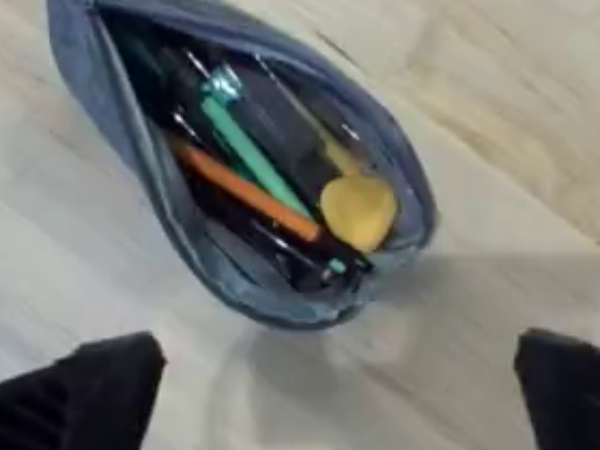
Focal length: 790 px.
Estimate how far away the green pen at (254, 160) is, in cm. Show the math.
Actual size ≈ 7.3 cm
Endpoints: (204, 98), (295, 210)
Apparent size = √((295 − 204)² + (210 − 98)²) = 144 px
Depth = focal length × actual size ÷ apparent size = 790 × 7.3 ÷ 144 = 40.0 cm
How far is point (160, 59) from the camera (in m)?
0.394
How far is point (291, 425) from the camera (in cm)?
45.1
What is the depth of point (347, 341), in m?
0.447
